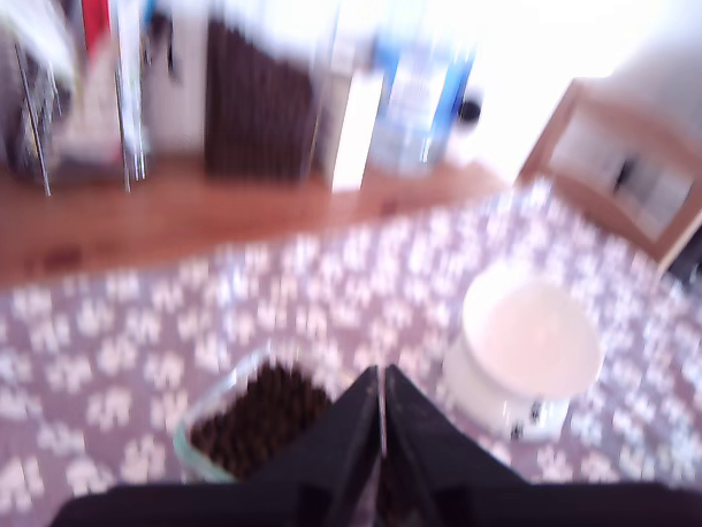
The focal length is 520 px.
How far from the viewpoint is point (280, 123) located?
84.0 cm

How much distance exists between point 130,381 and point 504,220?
2.295 ft

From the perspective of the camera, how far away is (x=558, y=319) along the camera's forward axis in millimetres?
511

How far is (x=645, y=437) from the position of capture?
0.516 m

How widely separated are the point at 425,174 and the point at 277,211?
0.403 meters

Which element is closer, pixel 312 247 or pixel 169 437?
pixel 169 437

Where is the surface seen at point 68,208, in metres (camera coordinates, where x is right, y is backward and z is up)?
(-0.366, -0.688, 0.071)

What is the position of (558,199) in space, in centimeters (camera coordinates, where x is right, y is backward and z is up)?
(43.3, -107.9, 13.3)

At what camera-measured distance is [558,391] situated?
0.470 metres

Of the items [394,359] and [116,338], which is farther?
[394,359]

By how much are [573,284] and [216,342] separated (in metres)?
0.535

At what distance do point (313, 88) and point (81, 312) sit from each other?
0.521 metres

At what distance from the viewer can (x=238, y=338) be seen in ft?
1.727

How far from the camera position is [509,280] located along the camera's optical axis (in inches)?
20.73

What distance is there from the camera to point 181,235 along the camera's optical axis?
2.262ft

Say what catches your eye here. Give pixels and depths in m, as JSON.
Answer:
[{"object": "food bowl", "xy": [529, 337], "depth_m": 0.513}, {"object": "cat food", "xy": [258, 419], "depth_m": 0.384}]

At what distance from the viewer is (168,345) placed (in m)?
0.498

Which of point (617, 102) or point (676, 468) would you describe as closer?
point (676, 468)
